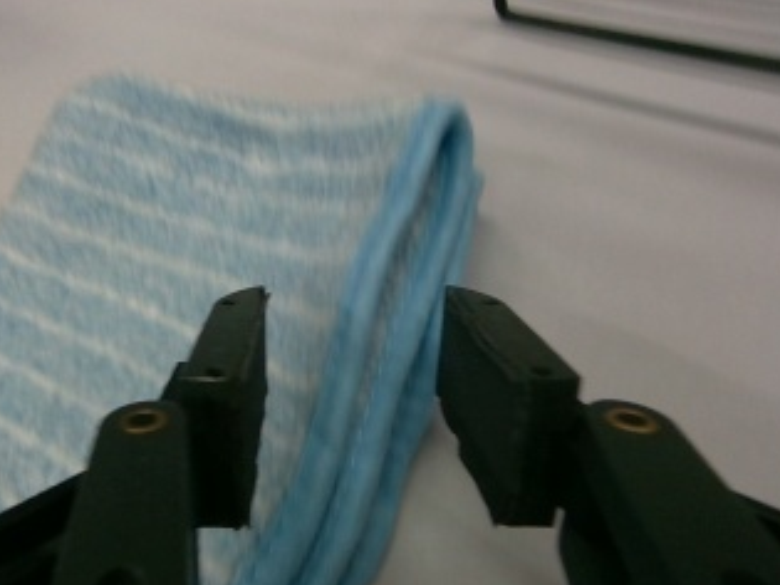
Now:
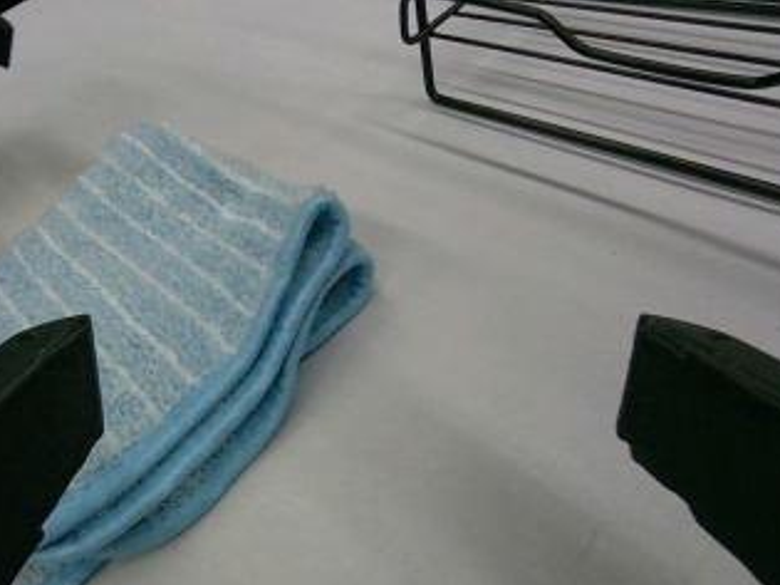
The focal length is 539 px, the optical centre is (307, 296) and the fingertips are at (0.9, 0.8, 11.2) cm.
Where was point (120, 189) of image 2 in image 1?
[96, 168]
